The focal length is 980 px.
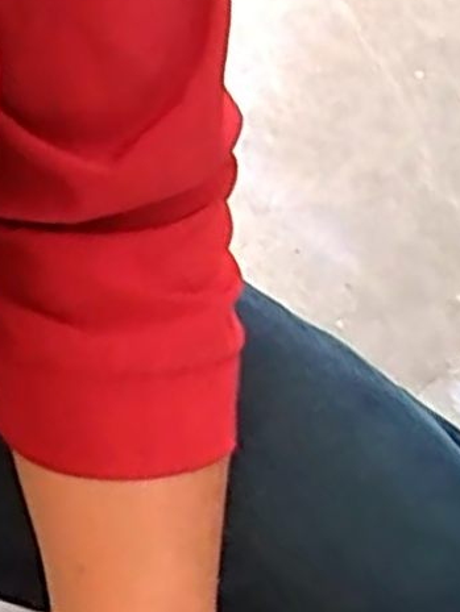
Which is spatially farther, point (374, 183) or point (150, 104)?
point (374, 183)

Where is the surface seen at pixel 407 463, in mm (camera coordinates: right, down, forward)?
(68, 59, 381)

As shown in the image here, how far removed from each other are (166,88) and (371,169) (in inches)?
34.53

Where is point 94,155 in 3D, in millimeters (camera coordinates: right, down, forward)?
(-43, -48, 307)

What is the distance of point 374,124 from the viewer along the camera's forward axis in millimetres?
1206

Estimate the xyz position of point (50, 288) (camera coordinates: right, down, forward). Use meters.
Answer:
(-0.061, -0.006, 0.331)

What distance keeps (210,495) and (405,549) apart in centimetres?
7.7

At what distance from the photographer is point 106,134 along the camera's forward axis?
0.304 m

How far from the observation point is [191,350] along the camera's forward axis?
33.5cm

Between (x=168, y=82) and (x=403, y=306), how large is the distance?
78.1cm

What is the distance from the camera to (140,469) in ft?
1.088

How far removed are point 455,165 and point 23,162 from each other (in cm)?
94.9

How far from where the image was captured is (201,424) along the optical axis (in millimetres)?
340

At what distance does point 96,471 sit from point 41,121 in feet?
0.390

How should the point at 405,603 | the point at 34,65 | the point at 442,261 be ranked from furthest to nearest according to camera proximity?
1. the point at 442,261
2. the point at 405,603
3. the point at 34,65

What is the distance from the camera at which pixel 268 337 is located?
0.413 m

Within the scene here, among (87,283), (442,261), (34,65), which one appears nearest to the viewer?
(34,65)

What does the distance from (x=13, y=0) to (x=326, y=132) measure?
3.156ft

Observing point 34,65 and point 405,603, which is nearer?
point 34,65

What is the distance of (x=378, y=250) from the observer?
1089 mm

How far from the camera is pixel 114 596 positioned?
1.054 feet

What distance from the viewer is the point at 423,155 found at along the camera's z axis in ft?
3.917
